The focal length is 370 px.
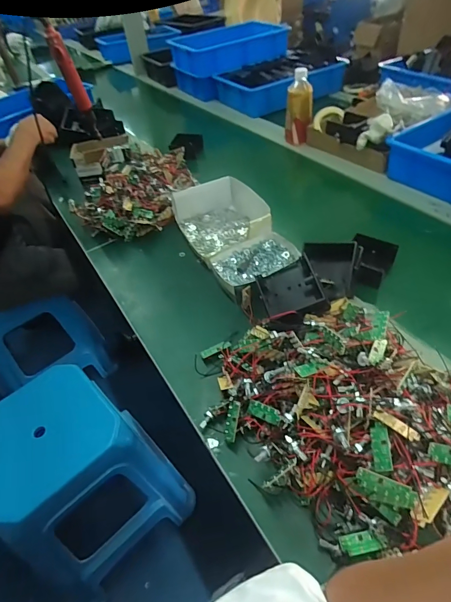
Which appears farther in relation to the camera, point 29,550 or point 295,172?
point 295,172

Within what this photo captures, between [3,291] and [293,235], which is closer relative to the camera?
[3,291]

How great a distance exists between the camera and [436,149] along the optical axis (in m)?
0.853

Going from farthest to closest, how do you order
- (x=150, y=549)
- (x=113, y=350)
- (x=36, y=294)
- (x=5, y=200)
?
(x=113, y=350)
(x=36, y=294)
(x=150, y=549)
(x=5, y=200)

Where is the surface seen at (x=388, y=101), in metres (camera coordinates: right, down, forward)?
(0.479, -0.584, 1.093)

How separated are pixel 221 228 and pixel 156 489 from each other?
2.260 ft

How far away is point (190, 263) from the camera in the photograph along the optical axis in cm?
75.9

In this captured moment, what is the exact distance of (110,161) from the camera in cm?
112.2

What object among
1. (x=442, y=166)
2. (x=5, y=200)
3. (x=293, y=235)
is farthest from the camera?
(x=293, y=235)

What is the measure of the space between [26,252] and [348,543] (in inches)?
43.69

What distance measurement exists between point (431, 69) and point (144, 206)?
105.9 cm

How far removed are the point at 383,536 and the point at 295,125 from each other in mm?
1004

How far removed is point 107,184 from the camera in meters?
0.846

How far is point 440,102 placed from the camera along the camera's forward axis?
985 mm

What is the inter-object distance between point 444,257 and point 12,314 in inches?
48.86

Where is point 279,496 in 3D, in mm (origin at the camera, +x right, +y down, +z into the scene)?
(62, 225, 428)

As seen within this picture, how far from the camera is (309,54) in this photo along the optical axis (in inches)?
55.07

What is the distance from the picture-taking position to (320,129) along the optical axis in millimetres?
1021

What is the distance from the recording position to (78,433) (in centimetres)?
84.0

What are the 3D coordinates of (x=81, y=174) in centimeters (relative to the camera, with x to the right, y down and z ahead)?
(-40.6, -35.7, 105.1)

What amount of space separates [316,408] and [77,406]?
62.7cm

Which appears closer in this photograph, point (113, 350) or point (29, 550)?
point (29, 550)

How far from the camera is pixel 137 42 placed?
175.5cm
